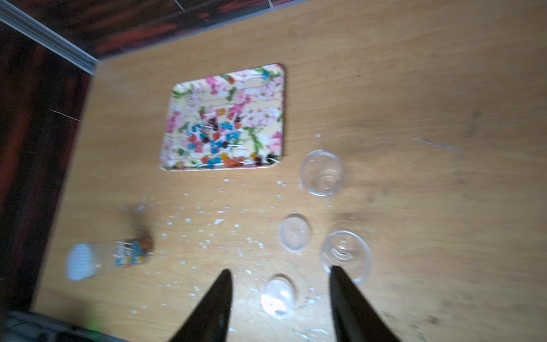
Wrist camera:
Does the flowered tray measure less than 50 cm from side to side? True or false?
=> True.
What is the depth value of the flowered tray? Measure in cm. Answer in a sentence.
=> The camera depth at the flowered tray is 43.5 cm.
